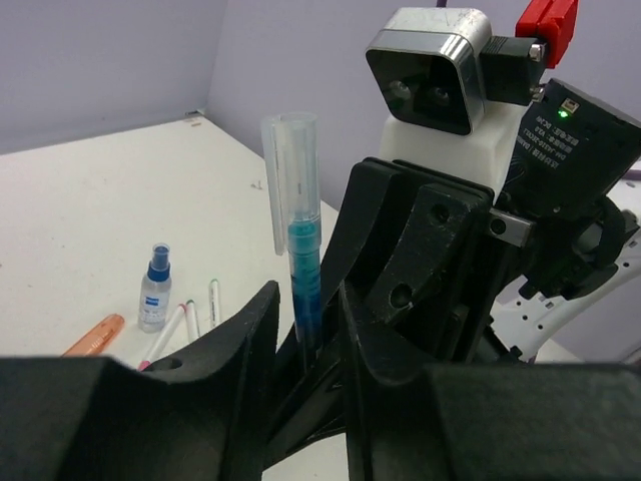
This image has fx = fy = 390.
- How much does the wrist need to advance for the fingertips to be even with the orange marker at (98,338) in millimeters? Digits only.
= 131
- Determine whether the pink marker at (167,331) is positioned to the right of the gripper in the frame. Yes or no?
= No.
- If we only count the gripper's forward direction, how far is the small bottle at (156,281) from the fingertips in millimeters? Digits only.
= 173
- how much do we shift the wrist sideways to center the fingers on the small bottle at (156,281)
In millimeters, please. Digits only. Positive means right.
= -176
